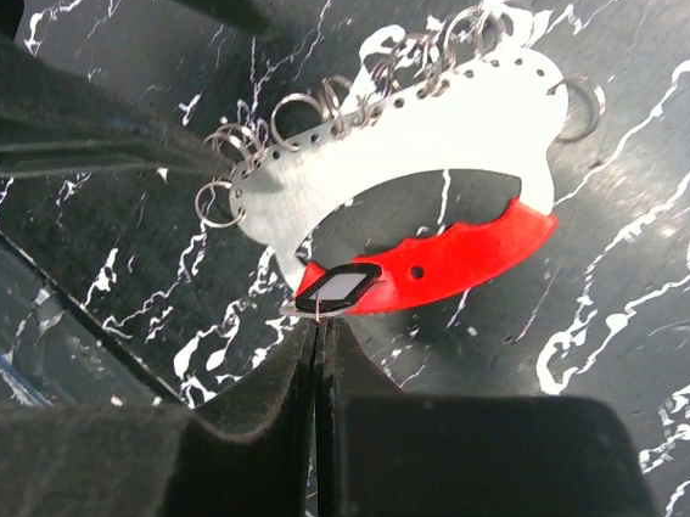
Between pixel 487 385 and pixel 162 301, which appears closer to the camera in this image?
pixel 487 385

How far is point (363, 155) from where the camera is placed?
210mm

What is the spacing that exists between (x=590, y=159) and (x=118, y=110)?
16.7 cm

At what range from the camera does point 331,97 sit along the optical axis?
0.211m

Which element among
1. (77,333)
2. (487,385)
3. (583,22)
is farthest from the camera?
(77,333)

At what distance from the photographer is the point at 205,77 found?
8.95 inches

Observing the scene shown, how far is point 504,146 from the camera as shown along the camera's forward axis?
7.59 inches

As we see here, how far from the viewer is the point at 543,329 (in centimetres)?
20.0

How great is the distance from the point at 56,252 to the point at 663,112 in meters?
0.300

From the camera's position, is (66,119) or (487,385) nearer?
(66,119)

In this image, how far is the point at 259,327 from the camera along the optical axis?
0.239 meters

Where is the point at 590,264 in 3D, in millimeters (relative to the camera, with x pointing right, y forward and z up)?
(99, 192, -2)

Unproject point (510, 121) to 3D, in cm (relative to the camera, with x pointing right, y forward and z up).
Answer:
(6.6, 19.1, 5.5)

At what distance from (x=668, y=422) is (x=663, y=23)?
15.4cm

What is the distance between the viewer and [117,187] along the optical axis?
250 mm

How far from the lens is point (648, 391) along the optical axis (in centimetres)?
19.2

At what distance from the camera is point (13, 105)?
10.7 centimetres

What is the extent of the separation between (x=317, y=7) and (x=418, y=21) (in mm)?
45

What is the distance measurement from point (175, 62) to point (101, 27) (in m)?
0.046

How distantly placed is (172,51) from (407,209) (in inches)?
5.35

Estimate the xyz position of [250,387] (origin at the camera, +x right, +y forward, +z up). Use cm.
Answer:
(-1.8, 8.8, -2.4)

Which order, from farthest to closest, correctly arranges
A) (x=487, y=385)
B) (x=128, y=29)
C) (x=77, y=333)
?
1. (x=77, y=333)
2. (x=128, y=29)
3. (x=487, y=385)
